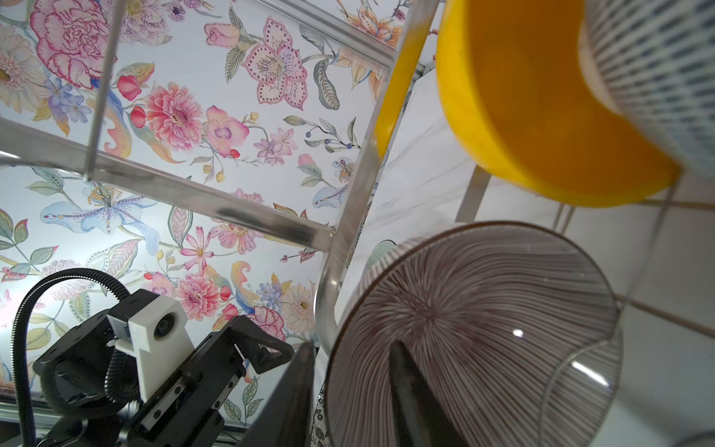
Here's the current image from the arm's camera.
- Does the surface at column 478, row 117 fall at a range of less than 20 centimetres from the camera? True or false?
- true
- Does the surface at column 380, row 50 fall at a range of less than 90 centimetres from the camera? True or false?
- true
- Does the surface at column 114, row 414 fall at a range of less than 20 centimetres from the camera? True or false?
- false
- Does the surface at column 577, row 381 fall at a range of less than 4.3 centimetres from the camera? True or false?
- false
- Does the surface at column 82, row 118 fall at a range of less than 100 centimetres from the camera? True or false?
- true
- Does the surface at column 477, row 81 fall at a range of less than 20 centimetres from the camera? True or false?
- true
